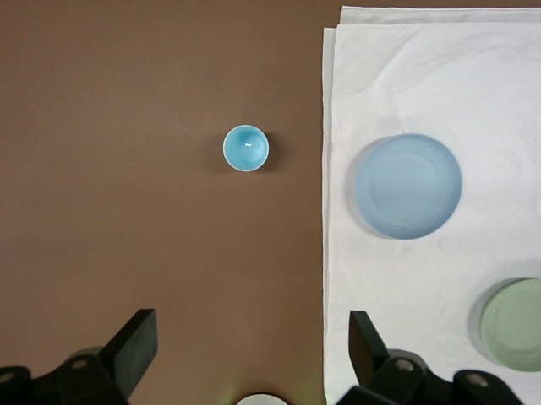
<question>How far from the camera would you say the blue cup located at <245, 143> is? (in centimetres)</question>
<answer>It's roughly 59.3 cm from the lens.</answer>
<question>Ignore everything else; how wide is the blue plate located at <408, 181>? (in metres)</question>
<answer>Somewhere near 0.200 m.</answer>
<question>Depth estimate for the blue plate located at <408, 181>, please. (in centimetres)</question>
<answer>Roughly 61.7 cm.</answer>
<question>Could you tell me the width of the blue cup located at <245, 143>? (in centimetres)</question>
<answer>About 7.8 cm.</answer>
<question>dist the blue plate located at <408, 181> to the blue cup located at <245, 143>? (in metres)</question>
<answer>~0.314 m</answer>
